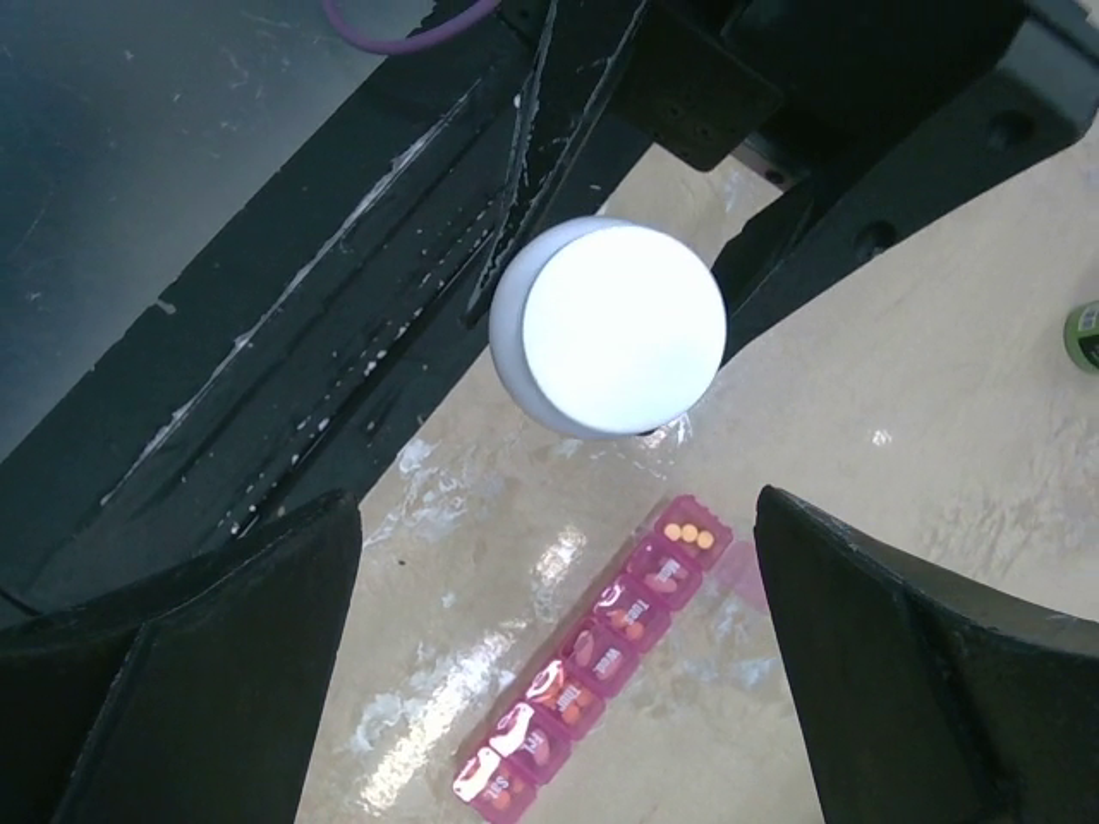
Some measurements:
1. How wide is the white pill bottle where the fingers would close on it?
1.9 inches
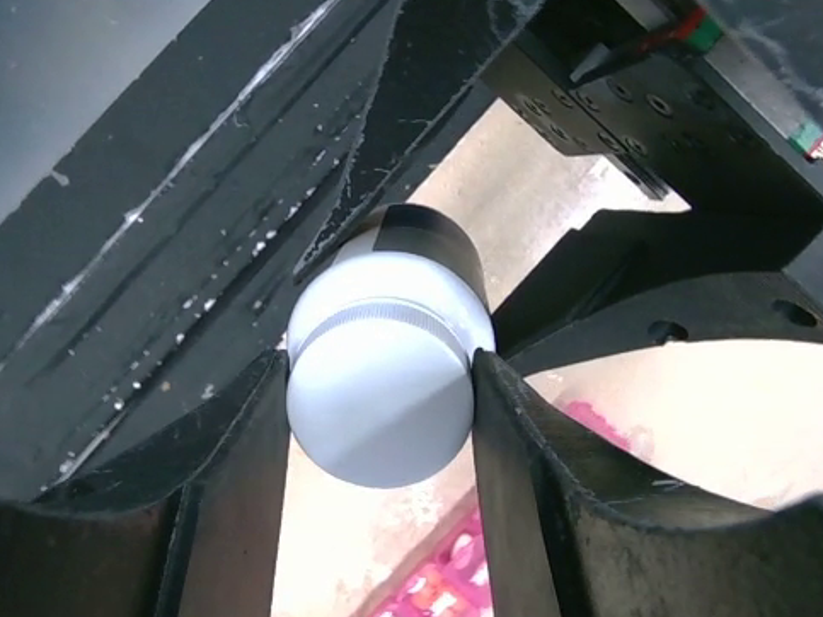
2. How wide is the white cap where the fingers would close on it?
1.6 inches
